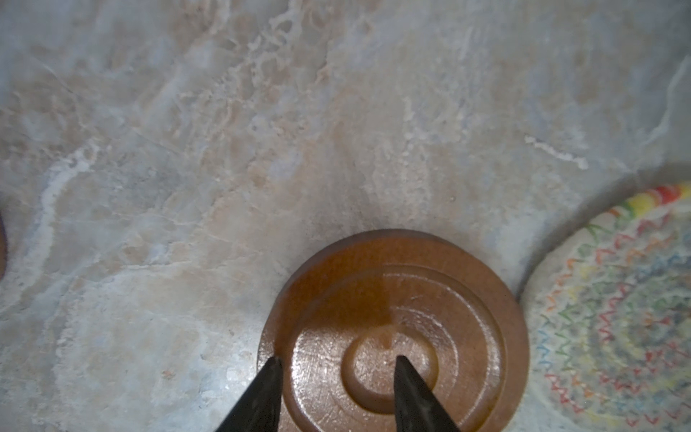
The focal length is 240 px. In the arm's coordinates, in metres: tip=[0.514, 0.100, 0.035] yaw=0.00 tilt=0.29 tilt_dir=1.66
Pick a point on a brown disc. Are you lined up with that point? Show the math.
Brown disc: at (392, 293)
Spot straight below the gripper: (330, 362)
Offset right in the picture ≈ 0.024 m
Offset up in the picture ≈ 0.028 m
Picture right, in the arm's axes = (cos(yaw), sin(yaw)) = (cos(0.00), sin(0.00)) = (1.000, 0.000)
Picture up, in the arm's axes = (-sin(yaw), cos(yaw)) = (0.000, 1.000)
Move = offset right × picture right + offset up × picture up = 0.024 × (1.000, 0.000) + 0.028 × (0.000, 1.000) = (0.024, 0.028) m
New position = tip + move = (0.514, 0.100) + (0.024, 0.028) = (0.538, 0.128) m
Length of the move = √(0.024² + 0.028²) = 0.037 m
Lined up (within 0.02 m)? 0.037 ≥ 0.02, so no
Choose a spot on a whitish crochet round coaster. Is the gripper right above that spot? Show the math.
Whitish crochet round coaster: at (605, 302)
Spot straight below the gripper: (330, 362)
Offset right in the picture ≈ 0.112 m
Offset up in the picture ≈ 0.023 m
Picture right, in the arm's axes = (cos(yaw), sin(yaw)) = (cos(0.00), sin(0.00)) = (1.000, 0.000)
Picture up, in the arm's axes = (-sin(yaw), cos(yaw)) = (0.000, 1.000)
Move = offset right × picture right + offset up × picture up = 0.112 × (1.000, 0.000) + 0.023 × (0.000, 1.000) = (0.112, 0.023) m
New position = tip + move = (0.514, 0.100) + (0.112, 0.023) = (0.626, 0.123) m
Length of the move = √(0.112² + 0.023²) = 0.114 m
Lined up (within 0.02 m)? 0.114 ≥ 0.02, so no
